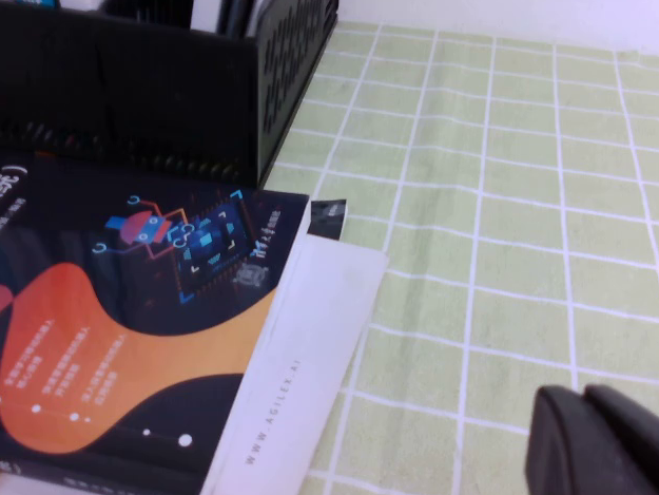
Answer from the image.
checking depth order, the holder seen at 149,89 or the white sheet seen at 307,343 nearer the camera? Should be the white sheet.
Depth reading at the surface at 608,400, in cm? 10.5 cm.
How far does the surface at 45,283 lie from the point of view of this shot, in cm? It's about 28.6 cm away.
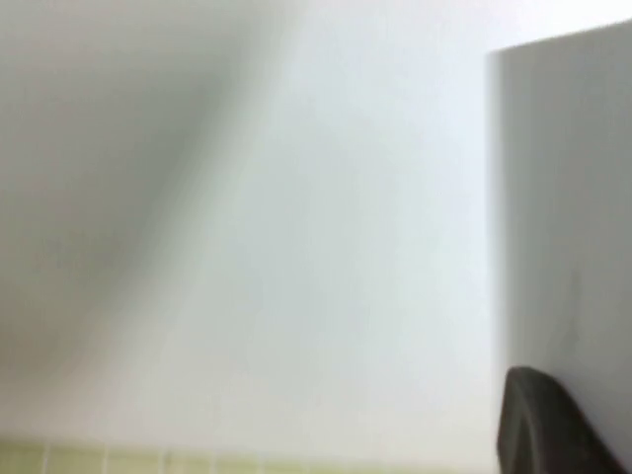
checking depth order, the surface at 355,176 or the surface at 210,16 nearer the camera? Should be the surface at 210,16.
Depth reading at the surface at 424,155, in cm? 41.2 cm.
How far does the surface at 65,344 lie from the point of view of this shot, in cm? It's about 46.7 cm away.
